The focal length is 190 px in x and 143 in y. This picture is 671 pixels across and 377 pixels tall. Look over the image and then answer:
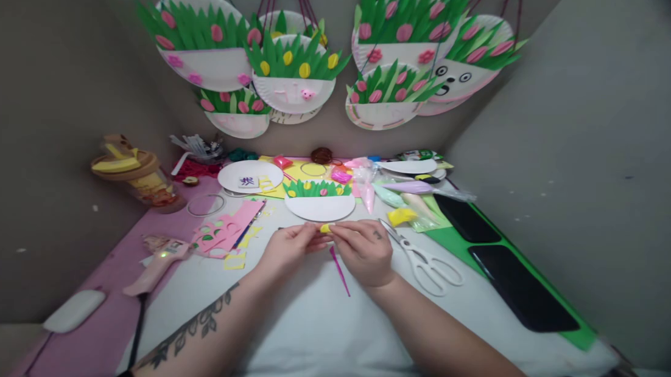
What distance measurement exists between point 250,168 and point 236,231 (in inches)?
9.76

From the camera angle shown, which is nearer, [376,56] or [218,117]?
[376,56]

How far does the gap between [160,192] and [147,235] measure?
0.369 ft

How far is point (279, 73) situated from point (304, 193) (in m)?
0.35

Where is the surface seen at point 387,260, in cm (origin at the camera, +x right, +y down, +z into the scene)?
(6.6, 12.5, 26.4)

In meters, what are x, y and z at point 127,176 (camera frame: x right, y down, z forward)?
(-0.332, -0.026, 0.263)

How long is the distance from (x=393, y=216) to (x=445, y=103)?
389 millimetres

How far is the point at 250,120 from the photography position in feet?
1.50

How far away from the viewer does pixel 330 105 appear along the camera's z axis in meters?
0.51

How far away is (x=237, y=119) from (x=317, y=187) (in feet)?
1.02

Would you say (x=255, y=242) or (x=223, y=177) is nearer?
(x=255, y=242)

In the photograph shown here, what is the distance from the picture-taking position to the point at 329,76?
1.323ft

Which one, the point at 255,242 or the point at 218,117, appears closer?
the point at 255,242

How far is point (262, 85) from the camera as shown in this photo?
0.39m

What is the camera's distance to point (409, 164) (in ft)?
1.95

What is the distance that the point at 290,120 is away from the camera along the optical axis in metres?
0.49

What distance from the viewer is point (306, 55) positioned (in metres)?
0.37

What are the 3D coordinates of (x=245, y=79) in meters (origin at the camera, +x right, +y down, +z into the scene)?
(-0.185, -0.298, 0.368)

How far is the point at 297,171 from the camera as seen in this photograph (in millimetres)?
554

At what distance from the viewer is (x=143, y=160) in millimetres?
276

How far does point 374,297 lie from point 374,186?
329 millimetres
